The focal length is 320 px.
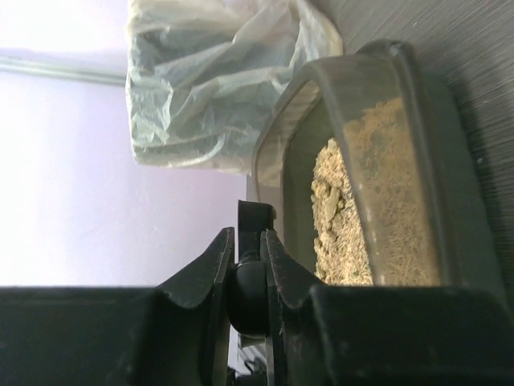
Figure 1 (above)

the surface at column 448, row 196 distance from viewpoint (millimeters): 187
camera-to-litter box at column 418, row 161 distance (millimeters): 195
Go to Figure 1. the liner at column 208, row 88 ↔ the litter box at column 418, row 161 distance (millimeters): 288
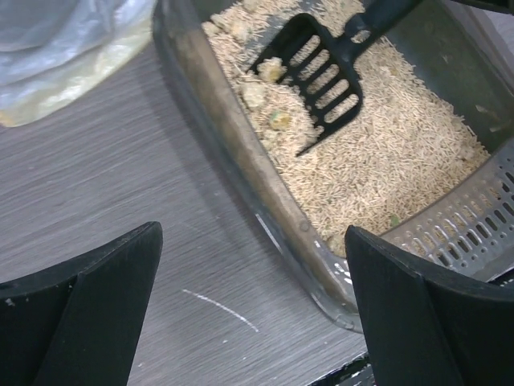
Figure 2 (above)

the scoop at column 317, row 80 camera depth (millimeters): 273
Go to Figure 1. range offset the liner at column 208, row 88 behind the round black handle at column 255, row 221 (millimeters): 195
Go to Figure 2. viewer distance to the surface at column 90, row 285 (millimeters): 85
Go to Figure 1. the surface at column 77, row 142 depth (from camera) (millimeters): 888
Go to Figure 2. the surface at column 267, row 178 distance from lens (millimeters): 223
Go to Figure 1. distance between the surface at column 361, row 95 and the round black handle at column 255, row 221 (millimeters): 110
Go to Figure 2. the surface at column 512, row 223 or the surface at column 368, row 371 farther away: surface at column 368, row 371
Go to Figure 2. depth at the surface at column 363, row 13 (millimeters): 223
